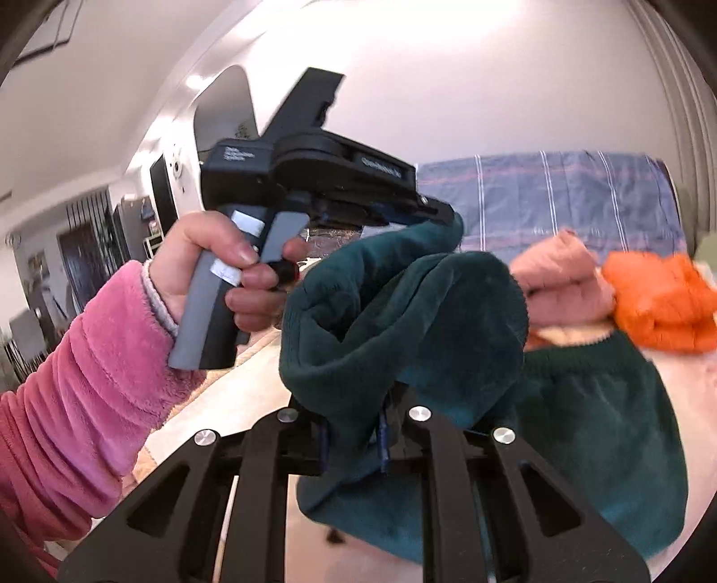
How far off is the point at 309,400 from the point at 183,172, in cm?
357.9cm
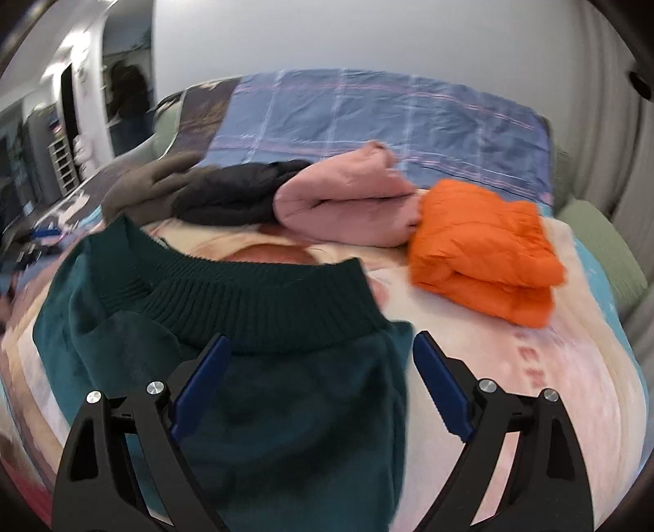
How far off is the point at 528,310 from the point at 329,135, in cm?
91.5cm
